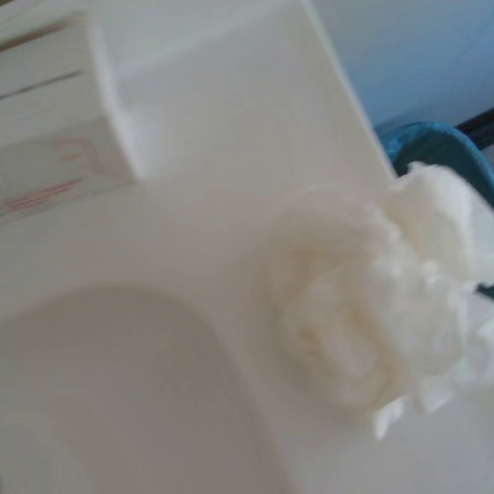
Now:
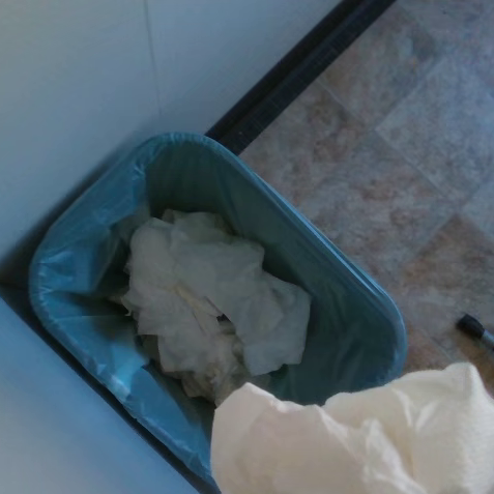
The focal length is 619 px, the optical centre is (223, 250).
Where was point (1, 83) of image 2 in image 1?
[394, 33]
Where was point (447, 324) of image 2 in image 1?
out of view
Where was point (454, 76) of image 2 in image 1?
out of view
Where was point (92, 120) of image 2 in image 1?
[395, 90]
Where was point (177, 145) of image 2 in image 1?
[435, 134]
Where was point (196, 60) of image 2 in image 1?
[475, 70]
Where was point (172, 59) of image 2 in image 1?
[467, 61]
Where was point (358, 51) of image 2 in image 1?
out of view
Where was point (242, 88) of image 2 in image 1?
[470, 113]
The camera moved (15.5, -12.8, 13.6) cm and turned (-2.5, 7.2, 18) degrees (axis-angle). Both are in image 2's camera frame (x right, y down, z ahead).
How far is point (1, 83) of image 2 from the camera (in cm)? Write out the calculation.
In image 1: (394, 33)
Lens distortion: small
Corrected for the turn = (394, 33) rotated by (2.5, -7.2, -18) degrees = (238, -23)
Parallax in x = 238 − 1 = 237 px
Pixels from centre = 238 − 223 = 15 px
Depth = (focal length × move right − pixels from centre × move ahead) / parallax = (619 × 15.5 − 15 × 13.6) / 237 = (9594.5 − 204) / 237 = 9390.5 / 237 = 39.6 cm
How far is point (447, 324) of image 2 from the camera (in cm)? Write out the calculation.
In image 1: out of view, so can't triangulate
Depth ≈ 104.9 cm
